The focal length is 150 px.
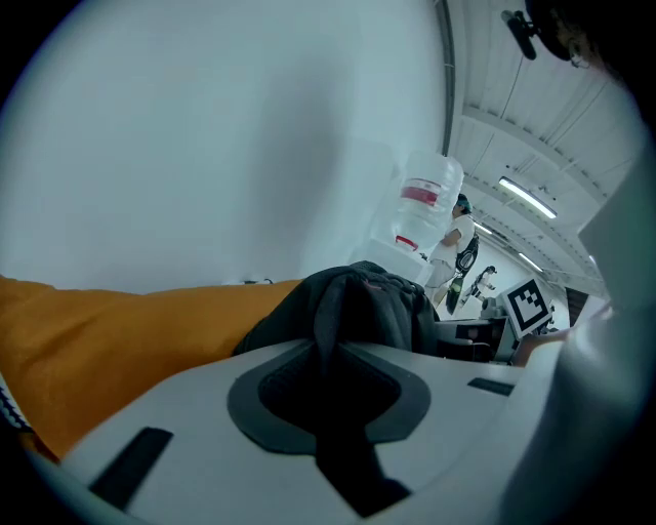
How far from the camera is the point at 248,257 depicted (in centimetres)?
32.2

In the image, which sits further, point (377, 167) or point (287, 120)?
point (377, 167)

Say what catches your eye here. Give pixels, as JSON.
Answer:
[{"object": "backpack", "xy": [362, 307]}]

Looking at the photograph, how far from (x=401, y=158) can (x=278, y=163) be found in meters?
0.74

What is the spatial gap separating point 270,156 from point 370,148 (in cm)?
39.3

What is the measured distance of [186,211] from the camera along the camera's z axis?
0.593 feet

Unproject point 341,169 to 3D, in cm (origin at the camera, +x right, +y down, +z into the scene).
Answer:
(5.1, -27.2, 40.8)

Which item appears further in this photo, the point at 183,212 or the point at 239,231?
the point at 239,231

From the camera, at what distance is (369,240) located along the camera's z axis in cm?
70.9

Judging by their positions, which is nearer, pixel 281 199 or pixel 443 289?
pixel 281 199

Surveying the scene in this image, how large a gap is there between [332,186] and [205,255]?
1.186 ft

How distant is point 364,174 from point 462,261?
121.5cm

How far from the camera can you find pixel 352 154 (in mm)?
403

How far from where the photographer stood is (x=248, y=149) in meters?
0.20

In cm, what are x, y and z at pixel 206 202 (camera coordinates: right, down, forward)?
(-18.5, -9.6, 20.0)

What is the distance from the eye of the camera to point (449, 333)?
0.17 metres

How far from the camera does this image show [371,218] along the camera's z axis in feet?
2.38

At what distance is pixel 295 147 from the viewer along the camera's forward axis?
26.6 cm
